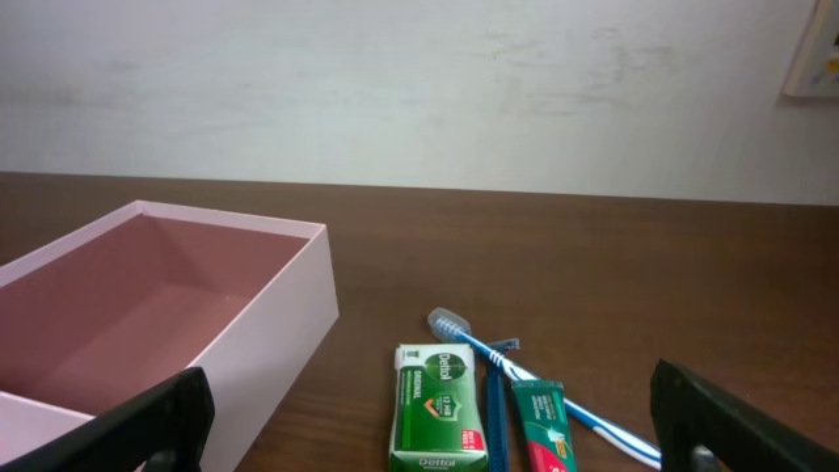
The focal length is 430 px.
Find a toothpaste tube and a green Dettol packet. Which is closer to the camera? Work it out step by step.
Toothpaste tube: pixel (538, 393), depth ≈ 28.0 cm
Green Dettol packet: pixel (438, 443), depth ≈ 23.6 cm
Depths: 23.6 < 28.0
Answer: green Dettol packet
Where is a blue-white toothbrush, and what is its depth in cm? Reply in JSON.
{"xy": [450, 327], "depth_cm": 33.4}
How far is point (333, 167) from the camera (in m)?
0.641
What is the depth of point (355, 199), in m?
0.602
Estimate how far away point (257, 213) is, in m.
0.573
